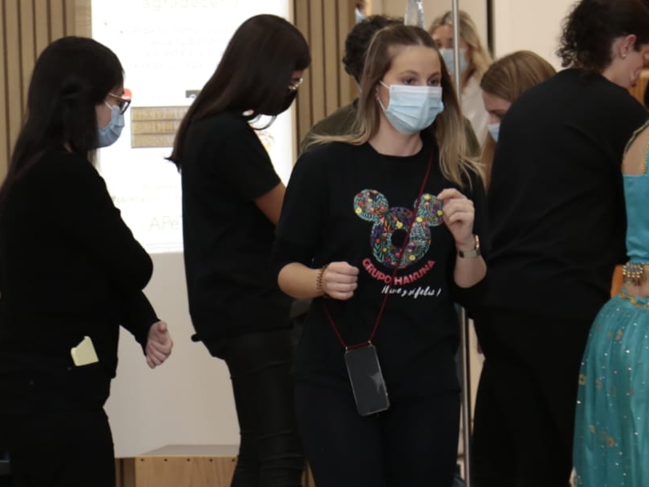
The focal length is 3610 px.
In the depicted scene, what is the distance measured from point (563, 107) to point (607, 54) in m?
0.19

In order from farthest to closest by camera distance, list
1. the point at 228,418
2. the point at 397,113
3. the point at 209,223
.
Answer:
the point at 228,418
the point at 209,223
the point at 397,113

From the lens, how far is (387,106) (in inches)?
297

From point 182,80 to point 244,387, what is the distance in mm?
3767

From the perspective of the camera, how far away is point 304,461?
1024cm

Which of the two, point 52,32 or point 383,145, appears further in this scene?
point 52,32

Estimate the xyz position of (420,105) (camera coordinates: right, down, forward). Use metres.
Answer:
(0.20, -0.28, 7.48)

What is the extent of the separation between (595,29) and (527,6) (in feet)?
29.9

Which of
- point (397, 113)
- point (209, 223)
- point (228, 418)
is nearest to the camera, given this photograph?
point (397, 113)

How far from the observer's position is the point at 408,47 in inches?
298

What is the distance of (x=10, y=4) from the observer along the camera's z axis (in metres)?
13.0

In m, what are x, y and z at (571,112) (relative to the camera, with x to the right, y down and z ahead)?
(0.56, -0.30, 8.21)

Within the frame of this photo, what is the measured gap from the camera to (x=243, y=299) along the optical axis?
9.05 metres

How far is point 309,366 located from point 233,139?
1.22 m

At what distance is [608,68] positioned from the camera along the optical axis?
8365 millimetres

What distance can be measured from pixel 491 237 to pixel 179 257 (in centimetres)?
477

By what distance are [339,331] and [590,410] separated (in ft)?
2.41

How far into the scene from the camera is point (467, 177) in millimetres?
7658

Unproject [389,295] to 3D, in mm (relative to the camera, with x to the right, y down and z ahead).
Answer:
(136, 108, 7539)

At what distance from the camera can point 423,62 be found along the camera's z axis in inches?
297

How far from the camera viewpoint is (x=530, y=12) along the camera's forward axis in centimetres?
1737

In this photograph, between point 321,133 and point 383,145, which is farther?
point 321,133

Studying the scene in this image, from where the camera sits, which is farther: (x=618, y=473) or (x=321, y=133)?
(x=321, y=133)
